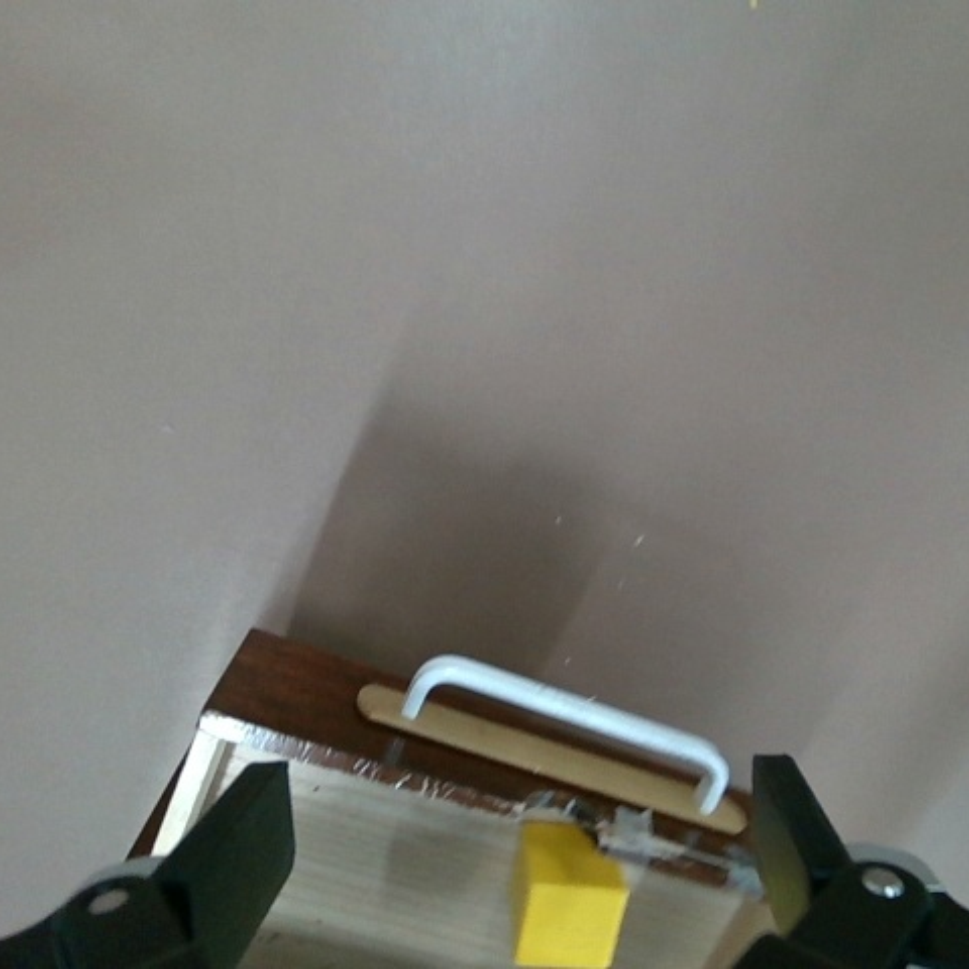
[INFO] Cam-frame fingertip up/down to face the block at (572, 919): down
[INFO] end effector advance needed to reach the block at (572, 919): 19.5 centimetres
[INFO] the handle at (572, 717) fingertip range: 20.9 centimetres
[INFO] fingertip-to-block at (572, 919) lateral offset: 1.1 centimetres right
